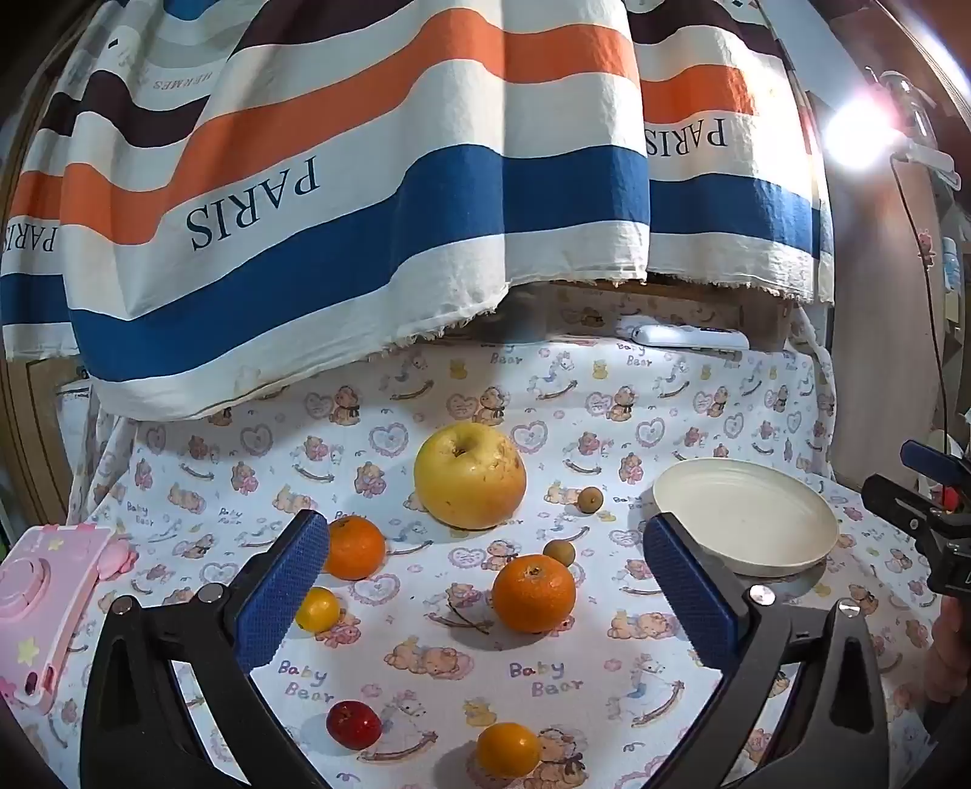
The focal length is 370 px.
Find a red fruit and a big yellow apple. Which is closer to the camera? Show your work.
Red fruit: pixel (352, 713), depth ≈ 11.7 cm
Big yellow apple: pixel (470, 472), depth ≈ 26.8 cm
Comparison: 11.7 < 26.8
Answer: red fruit
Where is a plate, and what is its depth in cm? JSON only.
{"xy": [770, 527], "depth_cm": 25.5}
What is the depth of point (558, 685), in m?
0.154
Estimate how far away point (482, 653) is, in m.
0.179
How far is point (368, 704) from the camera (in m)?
0.138
